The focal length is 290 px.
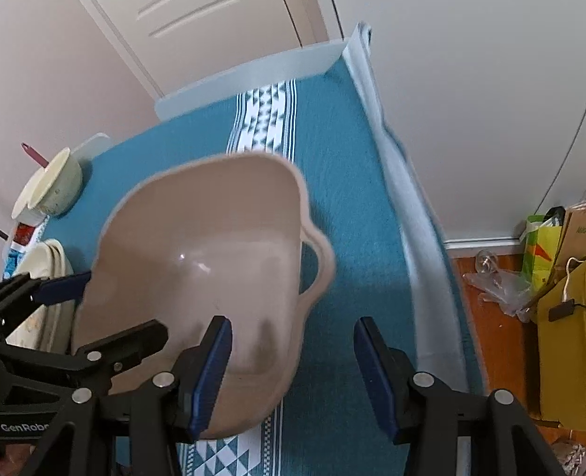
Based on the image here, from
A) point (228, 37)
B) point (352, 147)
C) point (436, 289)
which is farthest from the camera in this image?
point (228, 37)

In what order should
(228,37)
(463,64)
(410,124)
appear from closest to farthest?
(463,64) → (410,124) → (228,37)

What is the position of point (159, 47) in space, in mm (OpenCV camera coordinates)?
(-670, -974, 1115)

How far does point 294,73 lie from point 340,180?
0.183 metres

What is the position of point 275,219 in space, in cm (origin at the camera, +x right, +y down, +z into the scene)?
(-1.2, -1.2, 19.3)

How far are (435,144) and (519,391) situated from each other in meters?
0.792

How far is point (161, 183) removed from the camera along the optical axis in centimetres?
18.6

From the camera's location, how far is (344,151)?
0.244 metres

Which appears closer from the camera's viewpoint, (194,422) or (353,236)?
(194,422)

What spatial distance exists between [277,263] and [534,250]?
82.0 centimetres

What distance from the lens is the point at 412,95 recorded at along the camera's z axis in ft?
1.537

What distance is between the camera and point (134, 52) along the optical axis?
111.6 centimetres

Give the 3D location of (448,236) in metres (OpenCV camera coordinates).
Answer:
(0.522, -0.009, 0.872)

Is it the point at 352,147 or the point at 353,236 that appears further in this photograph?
the point at 352,147

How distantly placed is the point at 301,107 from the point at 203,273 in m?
0.204

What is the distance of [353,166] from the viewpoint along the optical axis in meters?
0.233

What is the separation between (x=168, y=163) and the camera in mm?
328

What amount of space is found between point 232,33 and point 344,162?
1269 millimetres

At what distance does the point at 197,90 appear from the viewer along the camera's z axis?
0.345m

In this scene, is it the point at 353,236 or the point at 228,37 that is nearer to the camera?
the point at 353,236

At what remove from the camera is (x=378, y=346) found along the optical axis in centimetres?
9.1

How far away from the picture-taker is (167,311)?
198 mm

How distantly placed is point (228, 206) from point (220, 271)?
4.8cm
